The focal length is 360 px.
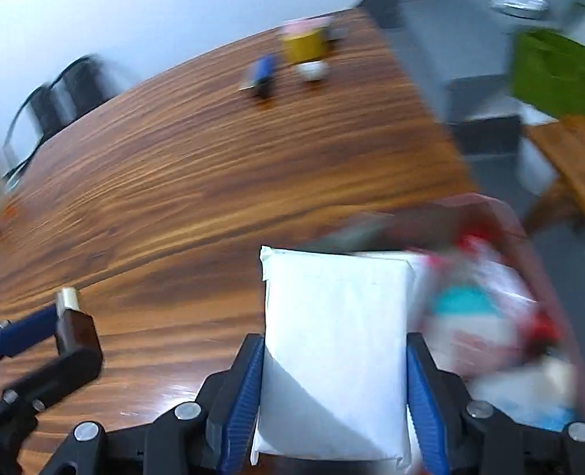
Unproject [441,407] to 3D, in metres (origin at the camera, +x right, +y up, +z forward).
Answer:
(0.036, -0.042, 0.075)

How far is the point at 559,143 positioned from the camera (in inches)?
26.08

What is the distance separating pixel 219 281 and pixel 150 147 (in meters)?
0.333

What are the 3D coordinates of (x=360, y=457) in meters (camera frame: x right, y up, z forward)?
(0.020, -0.071, 0.097)

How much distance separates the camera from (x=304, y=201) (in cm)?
36.2

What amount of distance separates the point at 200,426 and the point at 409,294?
80mm

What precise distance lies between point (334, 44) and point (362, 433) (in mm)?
632

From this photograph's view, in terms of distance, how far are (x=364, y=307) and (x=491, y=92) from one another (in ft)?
4.185

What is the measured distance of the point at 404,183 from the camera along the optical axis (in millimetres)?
336

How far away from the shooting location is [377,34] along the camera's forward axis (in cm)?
55.7

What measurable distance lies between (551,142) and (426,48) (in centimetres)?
75.4

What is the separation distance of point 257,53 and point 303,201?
44.3 cm

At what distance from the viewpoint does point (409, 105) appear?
407 millimetres

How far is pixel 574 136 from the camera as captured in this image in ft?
2.161

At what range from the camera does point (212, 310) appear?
32.1cm

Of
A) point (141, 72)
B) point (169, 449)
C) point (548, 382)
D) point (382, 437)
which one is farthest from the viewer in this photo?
point (141, 72)

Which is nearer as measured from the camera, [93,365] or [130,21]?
[93,365]

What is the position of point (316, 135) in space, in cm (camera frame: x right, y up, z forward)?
(2.7, 12.4, 42.2)

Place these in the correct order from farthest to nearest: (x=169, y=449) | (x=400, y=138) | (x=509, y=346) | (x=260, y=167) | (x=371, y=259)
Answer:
(x=260, y=167) → (x=400, y=138) → (x=509, y=346) → (x=371, y=259) → (x=169, y=449)

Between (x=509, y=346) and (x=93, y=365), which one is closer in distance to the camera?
(x=93, y=365)

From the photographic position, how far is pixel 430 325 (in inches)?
8.51

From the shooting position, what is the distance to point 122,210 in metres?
0.472

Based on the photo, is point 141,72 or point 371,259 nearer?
point 371,259
